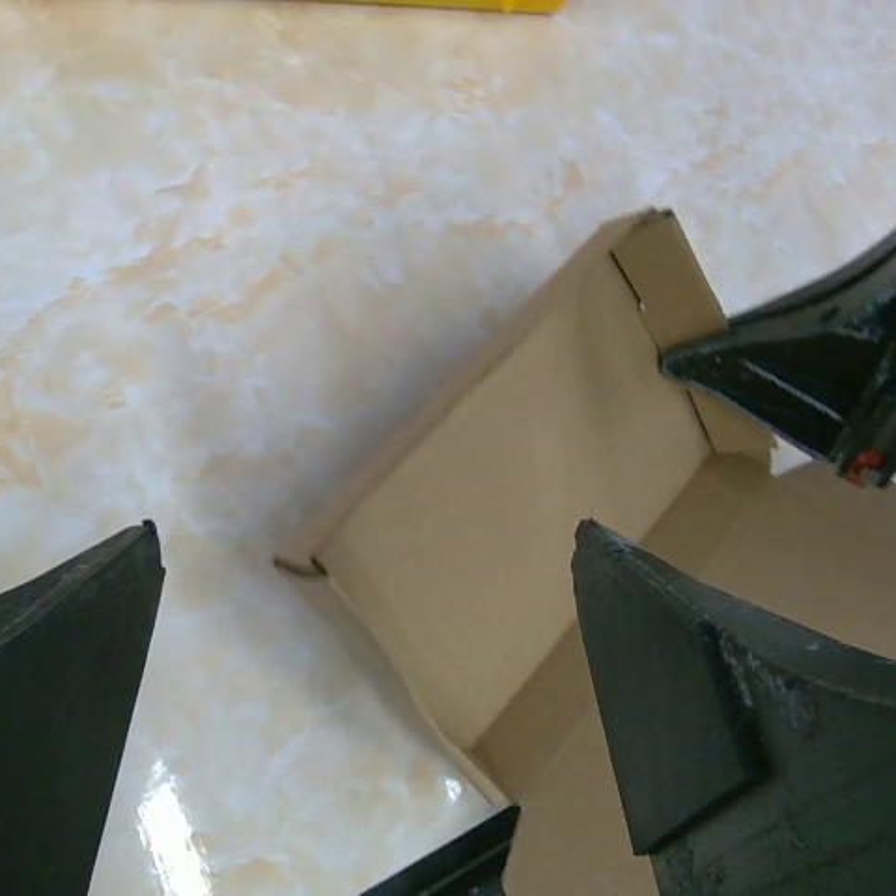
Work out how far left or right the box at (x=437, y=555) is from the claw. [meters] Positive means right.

0.028

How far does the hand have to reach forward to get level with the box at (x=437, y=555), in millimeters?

67

